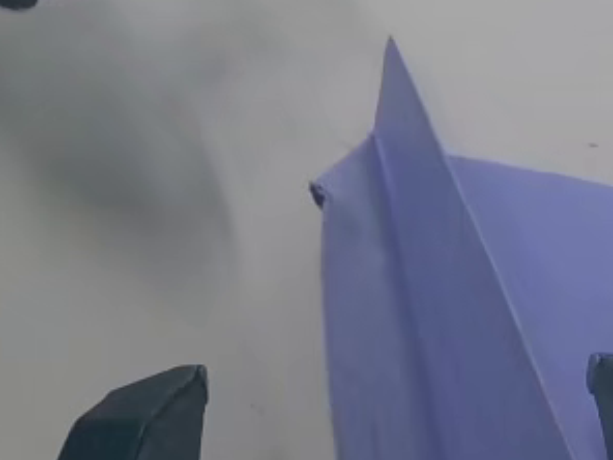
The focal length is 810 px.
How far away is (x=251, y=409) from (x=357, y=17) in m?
0.13

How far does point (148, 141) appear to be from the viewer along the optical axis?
0.19 m

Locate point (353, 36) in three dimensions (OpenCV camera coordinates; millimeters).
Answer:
(12, -51, 219)

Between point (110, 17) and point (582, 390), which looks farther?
point (110, 17)

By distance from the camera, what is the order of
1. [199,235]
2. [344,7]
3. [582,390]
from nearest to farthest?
[582,390] < [199,235] < [344,7]

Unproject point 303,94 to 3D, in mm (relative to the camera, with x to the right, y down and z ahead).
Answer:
(-1, -33, 201)

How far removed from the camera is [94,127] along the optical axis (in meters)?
0.19

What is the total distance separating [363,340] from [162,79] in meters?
0.09

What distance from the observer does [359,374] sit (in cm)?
14.3

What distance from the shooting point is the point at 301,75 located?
207 mm

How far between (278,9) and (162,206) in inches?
3.21

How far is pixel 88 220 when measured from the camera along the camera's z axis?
0.558 feet

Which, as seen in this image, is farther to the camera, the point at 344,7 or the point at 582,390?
the point at 344,7

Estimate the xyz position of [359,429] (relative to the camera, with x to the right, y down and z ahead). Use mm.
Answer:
(9, 34, 135)

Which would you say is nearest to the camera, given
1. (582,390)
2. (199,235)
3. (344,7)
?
(582,390)

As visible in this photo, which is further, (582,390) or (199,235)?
(199,235)

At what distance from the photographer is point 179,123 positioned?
19.3 cm

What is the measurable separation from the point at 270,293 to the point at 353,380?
25mm

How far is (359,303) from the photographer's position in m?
0.15

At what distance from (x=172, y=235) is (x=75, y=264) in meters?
0.02

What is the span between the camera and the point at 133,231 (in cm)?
16.8

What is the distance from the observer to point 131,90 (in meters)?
0.20

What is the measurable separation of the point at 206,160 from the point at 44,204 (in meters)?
0.04
